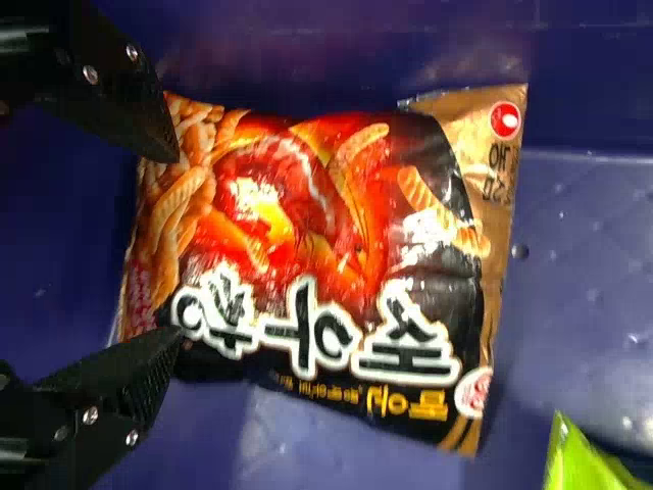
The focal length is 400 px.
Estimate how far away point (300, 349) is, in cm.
18.9
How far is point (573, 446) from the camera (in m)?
0.15
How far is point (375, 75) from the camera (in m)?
0.18
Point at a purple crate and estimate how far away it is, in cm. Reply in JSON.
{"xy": [602, 245], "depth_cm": 20.3}
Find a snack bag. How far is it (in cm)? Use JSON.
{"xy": [327, 265], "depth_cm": 18.8}
